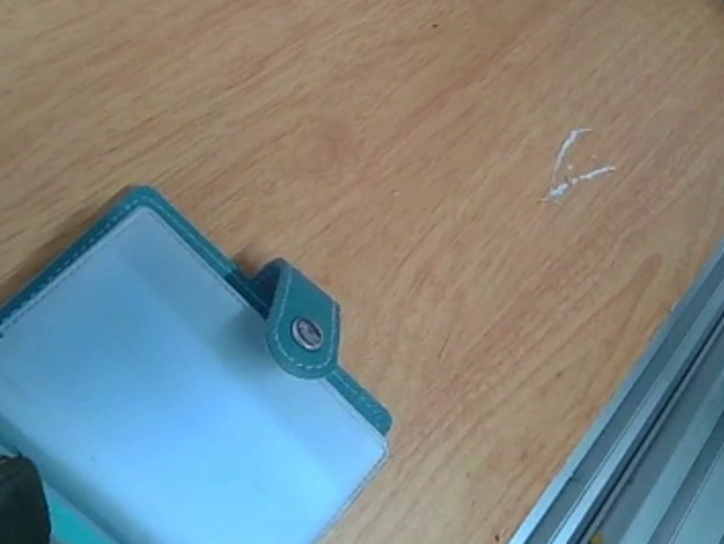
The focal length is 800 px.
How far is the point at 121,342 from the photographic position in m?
0.21

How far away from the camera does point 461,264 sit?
11.23 inches

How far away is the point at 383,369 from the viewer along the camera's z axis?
0.853ft

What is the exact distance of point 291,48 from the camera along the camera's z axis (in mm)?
268

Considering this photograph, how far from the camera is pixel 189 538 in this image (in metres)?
0.21

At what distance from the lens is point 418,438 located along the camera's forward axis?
261 mm

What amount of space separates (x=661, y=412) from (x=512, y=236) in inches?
3.95

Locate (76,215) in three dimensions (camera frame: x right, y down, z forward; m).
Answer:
(-0.077, -0.016, 0.222)

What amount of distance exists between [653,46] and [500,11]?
9.8cm

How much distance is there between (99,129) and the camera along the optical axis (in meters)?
0.23

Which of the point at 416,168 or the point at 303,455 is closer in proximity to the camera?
the point at 303,455

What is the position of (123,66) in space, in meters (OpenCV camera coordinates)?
(-0.070, -0.061, 0.237)

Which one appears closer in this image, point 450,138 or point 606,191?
point 450,138

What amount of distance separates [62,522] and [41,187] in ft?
0.28

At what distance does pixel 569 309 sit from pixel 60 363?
0.19 metres

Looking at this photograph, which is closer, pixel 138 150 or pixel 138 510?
pixel 138 510

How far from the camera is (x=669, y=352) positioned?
336 millimetres
